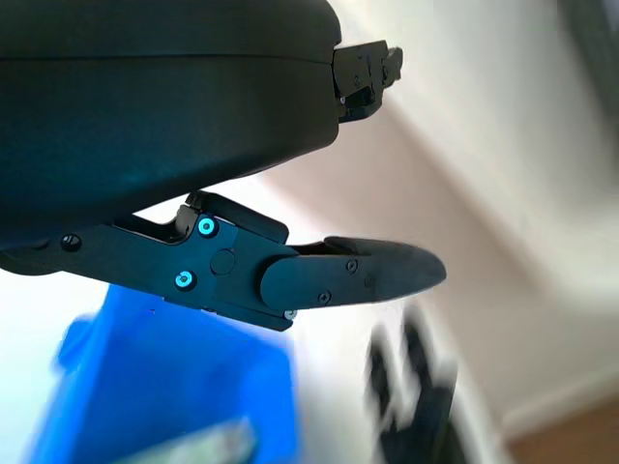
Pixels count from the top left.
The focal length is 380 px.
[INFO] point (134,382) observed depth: 0.27m
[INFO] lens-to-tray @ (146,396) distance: 0.27m
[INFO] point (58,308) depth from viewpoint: 0.27m
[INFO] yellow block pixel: not in this picture
